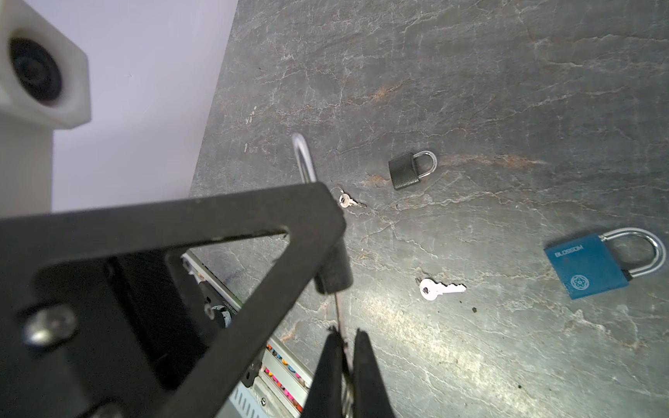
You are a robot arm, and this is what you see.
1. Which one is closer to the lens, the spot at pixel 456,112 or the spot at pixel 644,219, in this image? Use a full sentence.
Looking at the spot at pixel 456,112 and the spot at pixel 644,219, the camera sits closer to the spot at pixel 644,219.
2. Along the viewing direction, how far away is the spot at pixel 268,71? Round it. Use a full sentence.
The spot at pixel 268,71 is at a depth of 46 cm.
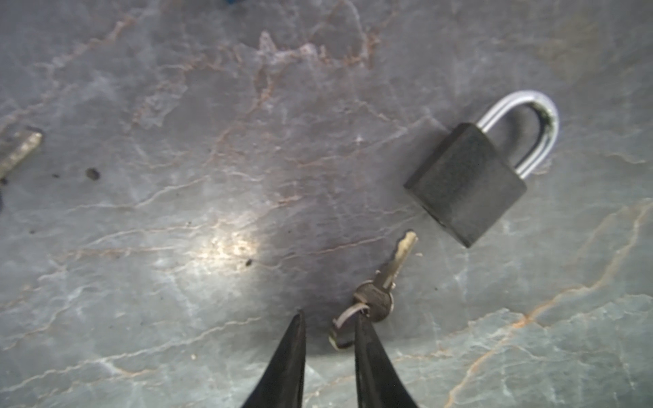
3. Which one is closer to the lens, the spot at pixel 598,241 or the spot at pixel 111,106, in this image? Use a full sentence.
Looking at the spot at pixel 598,241 and the spot at pixel 111,106, the camera sits closer to the spot at pixel 111,106.
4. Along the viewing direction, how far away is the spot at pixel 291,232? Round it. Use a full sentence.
The spot at pixel 291,232 is at a depth of 9 cm.
